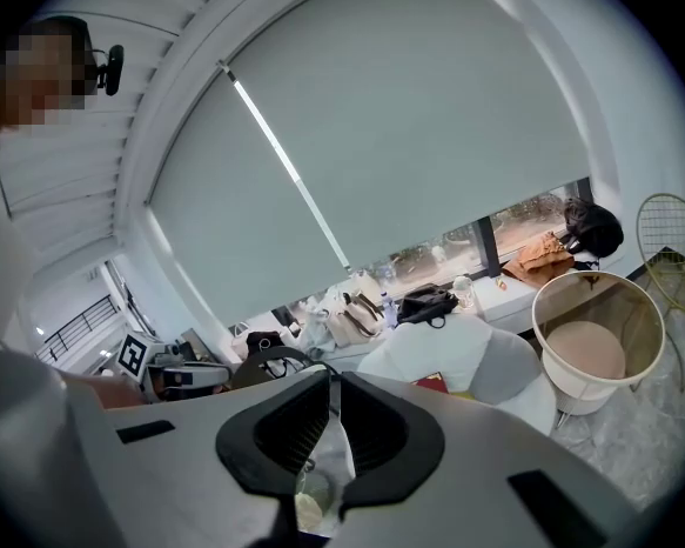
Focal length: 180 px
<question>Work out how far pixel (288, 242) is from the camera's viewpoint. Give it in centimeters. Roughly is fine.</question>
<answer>roughly 114cm</answer>
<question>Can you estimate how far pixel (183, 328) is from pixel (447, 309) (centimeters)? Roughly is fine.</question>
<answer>roughly 296cm</answer>
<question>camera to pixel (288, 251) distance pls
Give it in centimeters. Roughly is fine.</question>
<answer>roughly 116cm</answer>
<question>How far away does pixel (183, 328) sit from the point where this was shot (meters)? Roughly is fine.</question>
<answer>roughly 1.87m</answer>
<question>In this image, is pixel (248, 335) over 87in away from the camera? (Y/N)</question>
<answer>N</answer>
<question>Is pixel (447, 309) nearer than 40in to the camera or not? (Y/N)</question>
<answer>Y</answer>
